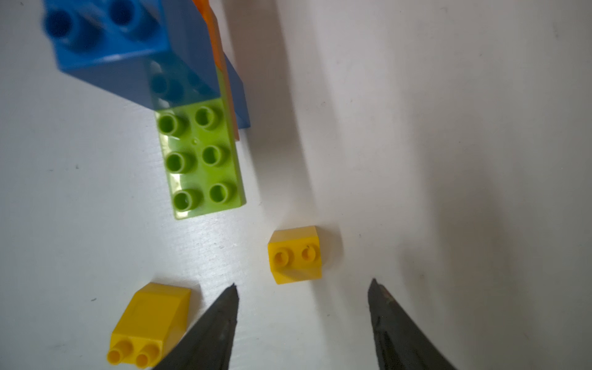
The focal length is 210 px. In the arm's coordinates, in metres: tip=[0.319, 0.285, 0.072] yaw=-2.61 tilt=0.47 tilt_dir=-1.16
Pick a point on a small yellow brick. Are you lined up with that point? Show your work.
Small yellow brick: pixel (296, 255)
Spot straight below the gripper: (295, 270)
Error right in the image ≈ 0.001 m
Error up in the image ≈ 0.009 m
Image right, in the arm's axes = (cos(yaw), sin(yaw)) = (cos(-2.61), sin(-2.61)) = (-0.862, -0.507)
Image up, in the arm's axes = (-sin(yaw), cos(yaw)) = (0.507, -0.862)
Move = error right · image right + error up · image up = 0.001 · (-0.862, -0.507) + 0.009 · (0.507, -0.862) = (0.004, -0.008) m
Goal = tip + move = (0.319, 0.285) + (0.004, -0.008) = (0.323, 0.277) m
Length of the move = √(0.004² + (-0.008)²) = 0.009 m
Lined up (within 0.02 m)? 0.009 < 0.02, so yes
